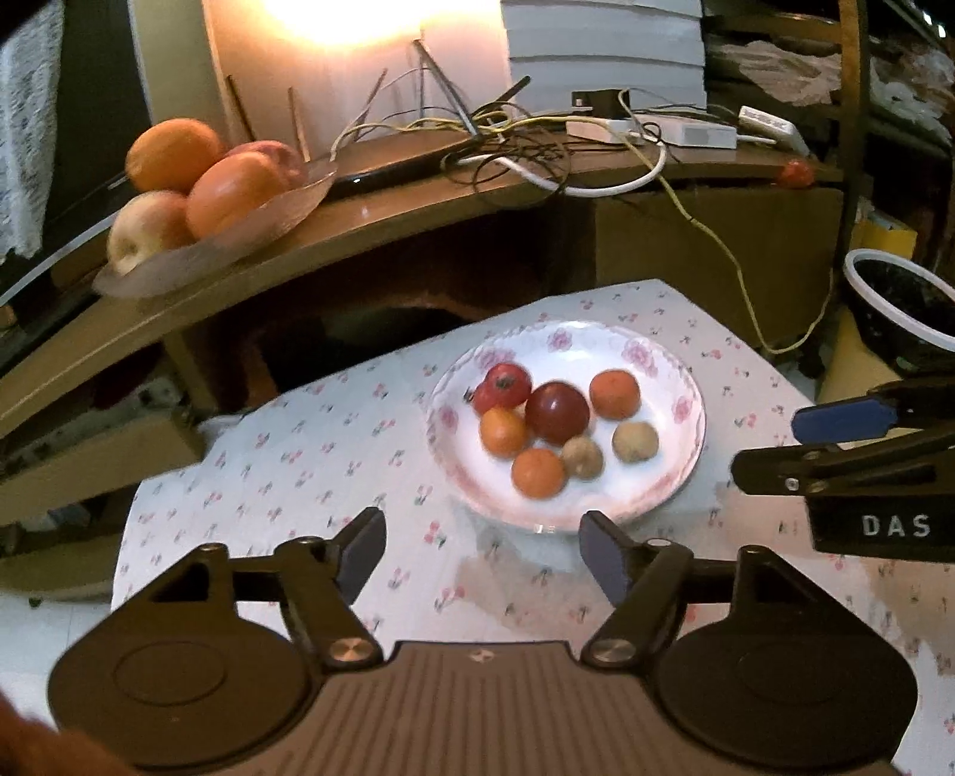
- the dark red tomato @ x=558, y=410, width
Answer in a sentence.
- Edge to edge, the dark red tomato @ x=558, y=410 spans 3.9 cm.
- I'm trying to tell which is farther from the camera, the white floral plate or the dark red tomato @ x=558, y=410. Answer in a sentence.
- Seen from the camera, of the white floral plate and the dark red tomato @ x=558, y=410 the further one is the white floral plate.
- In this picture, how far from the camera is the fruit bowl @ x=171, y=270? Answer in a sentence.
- The depth of the fruit bowl @ x=171, y=270 is 24.6 cm.
